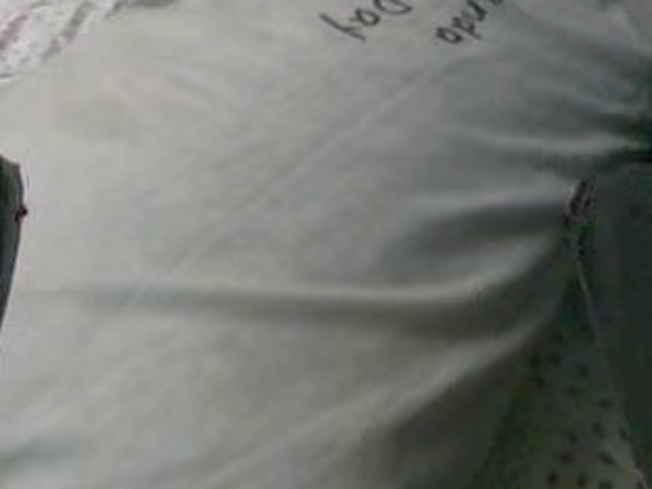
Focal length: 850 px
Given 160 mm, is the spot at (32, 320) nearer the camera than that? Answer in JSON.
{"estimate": false}

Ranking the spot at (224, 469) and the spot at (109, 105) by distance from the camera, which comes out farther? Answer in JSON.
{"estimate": "spot at (109, 105)"}

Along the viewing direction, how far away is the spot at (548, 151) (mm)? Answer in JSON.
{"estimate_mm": 467}

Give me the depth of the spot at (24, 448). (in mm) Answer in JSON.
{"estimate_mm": 297}

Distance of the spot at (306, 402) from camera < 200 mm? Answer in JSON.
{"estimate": false}

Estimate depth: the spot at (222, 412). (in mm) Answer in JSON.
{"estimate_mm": 310}

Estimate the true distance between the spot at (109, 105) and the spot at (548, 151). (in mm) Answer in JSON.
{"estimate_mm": 233}

